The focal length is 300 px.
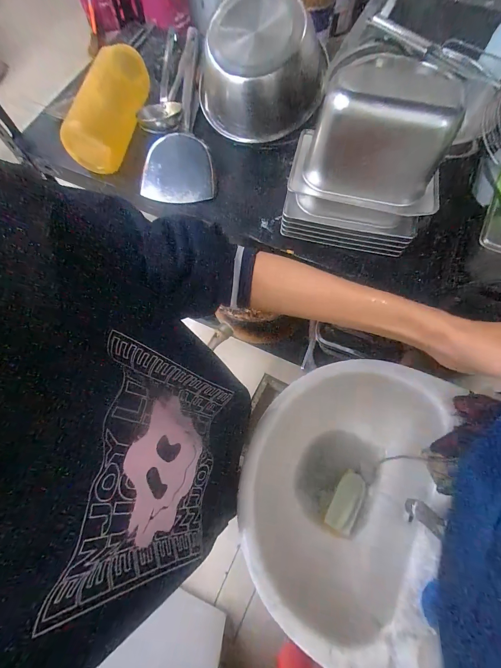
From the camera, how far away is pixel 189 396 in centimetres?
41.8

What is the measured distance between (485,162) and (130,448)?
0.562 metres

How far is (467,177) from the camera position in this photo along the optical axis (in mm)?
423

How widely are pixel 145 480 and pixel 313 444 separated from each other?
49.0 centimetres

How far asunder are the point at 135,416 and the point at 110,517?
0.279 feet

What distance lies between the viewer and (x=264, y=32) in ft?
1.377

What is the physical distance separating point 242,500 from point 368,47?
818 millimetres

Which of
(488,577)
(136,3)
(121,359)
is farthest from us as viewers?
(136,3)

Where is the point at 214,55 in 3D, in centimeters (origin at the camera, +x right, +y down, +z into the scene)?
(-5.3, -40.6, 43.5)

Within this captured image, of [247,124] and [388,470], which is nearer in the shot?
[247,124]

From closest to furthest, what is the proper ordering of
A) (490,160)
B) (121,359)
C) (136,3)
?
(121,359), (490,160), (136,3)

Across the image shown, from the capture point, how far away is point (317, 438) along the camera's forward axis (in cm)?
70.4

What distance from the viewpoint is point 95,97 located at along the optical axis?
0.538 metres

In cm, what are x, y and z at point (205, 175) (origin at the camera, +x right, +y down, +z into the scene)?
(-7.1, -25.1, 47.3)

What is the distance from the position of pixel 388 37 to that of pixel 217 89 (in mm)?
279

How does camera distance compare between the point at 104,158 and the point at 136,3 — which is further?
the point at 136,3

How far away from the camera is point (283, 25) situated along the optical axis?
407 mm

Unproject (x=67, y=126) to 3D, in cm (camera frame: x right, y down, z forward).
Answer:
(-25.8, -29.3, 42.1)

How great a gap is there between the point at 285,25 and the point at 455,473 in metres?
0.733

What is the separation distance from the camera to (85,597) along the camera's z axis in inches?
9.66

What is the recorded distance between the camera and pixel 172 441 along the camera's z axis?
333 millimetres

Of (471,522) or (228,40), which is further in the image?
(471,522)

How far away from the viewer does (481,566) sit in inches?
17.78
